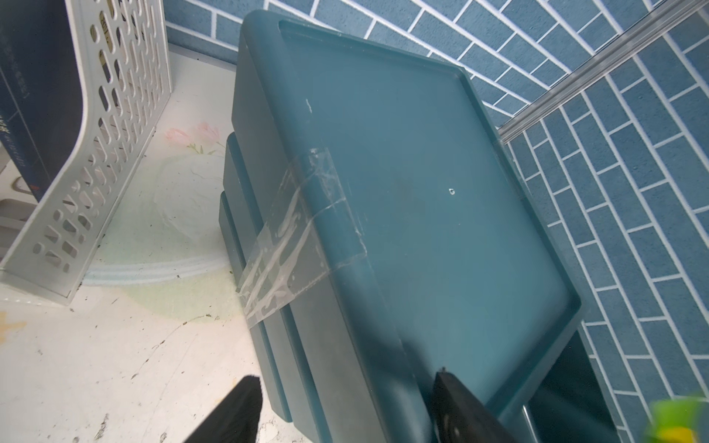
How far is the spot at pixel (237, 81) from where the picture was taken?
It's about 0.130 metres away.

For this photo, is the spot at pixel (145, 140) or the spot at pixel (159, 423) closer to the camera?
Going with the spot at pixel (159, 423).

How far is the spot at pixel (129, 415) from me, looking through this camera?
0.210 metres or so.

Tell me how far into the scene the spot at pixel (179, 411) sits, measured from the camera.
Approximately 0.225 metres.

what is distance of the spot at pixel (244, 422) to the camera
I'd estimate 0.076 metres.

